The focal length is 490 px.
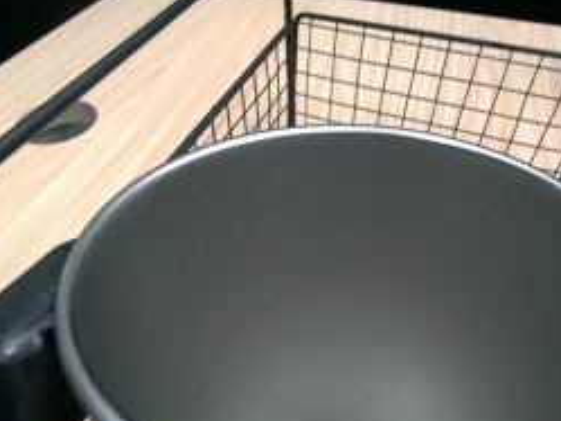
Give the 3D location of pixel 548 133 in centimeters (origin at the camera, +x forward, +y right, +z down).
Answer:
(29.8, 16.6, -4.7)

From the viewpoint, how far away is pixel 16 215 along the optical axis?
25.4 cm

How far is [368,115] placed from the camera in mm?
313

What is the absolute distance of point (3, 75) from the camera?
35.7 cm

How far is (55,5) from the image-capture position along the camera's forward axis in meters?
1.39

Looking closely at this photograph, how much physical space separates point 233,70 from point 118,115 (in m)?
0.09

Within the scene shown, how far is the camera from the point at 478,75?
0.35 meters

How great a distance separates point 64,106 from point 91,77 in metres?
0.01

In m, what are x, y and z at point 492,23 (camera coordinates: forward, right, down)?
(0.409, 0.178, -0.157)

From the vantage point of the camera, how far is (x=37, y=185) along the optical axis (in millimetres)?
269

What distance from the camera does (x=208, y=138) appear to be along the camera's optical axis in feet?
0.97

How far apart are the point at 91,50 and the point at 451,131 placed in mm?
273

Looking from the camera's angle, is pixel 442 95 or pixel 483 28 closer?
pixel 442 95

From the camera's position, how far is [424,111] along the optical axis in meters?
0.32

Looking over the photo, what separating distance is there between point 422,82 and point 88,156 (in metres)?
0.23

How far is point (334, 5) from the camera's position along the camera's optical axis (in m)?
0.44

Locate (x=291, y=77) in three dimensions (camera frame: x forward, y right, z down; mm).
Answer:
(256, 6, -69)

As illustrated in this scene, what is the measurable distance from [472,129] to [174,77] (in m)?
0.20

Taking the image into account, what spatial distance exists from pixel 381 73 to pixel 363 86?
0.02 meters
